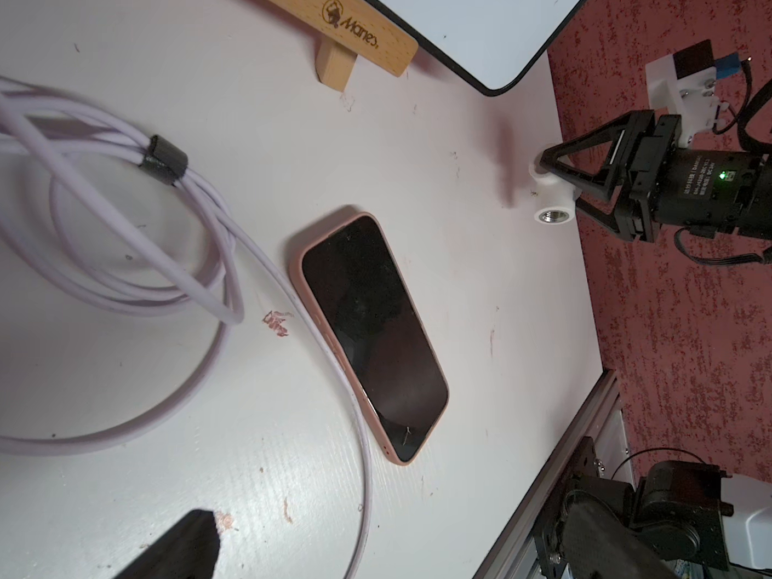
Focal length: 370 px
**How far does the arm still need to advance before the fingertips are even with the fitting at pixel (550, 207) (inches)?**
13.1

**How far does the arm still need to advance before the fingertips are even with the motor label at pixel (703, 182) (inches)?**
9.3

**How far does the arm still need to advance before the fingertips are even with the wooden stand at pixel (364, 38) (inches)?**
6.7

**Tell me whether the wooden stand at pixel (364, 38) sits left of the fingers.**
yes

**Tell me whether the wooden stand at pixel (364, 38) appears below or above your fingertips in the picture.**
above

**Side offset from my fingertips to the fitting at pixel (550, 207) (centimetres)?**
right 16.7

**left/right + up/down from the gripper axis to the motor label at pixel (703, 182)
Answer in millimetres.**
right 242 and up 45

